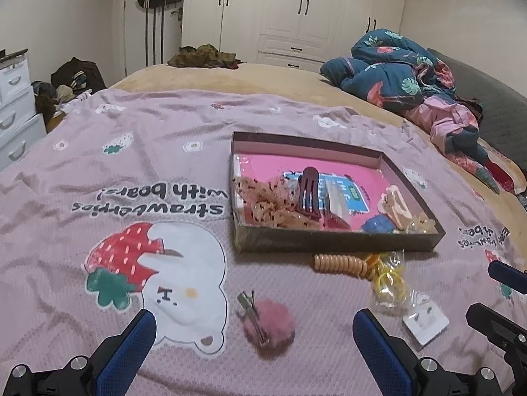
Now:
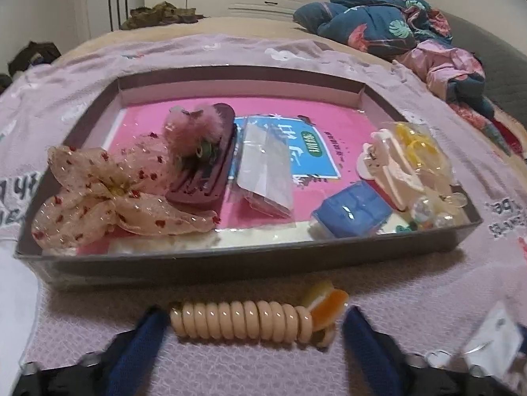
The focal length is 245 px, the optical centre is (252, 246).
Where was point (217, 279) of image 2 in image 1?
[328, 248]
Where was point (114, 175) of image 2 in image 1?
[273, 199]
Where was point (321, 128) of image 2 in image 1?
[358, 184]
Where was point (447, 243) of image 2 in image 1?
[427, 246]
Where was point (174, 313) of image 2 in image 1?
[316, 257]
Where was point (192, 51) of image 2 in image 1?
[263, 111]
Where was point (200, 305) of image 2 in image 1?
[325, 255]
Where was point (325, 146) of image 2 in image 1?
[361, 195]
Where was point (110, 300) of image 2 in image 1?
[277, 256]
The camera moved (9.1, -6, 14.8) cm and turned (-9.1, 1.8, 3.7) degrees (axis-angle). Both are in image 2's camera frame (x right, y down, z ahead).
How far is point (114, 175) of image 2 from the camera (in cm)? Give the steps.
Match in image 1: (273, 199)
Lens distortion: too large to triangulate
Depth by eye: about 12.1 cm
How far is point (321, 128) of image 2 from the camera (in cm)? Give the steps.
Match in image 1: (358, 184)
Lens distortion: too large to triangulate
Depth by eye: about 21.2 cm
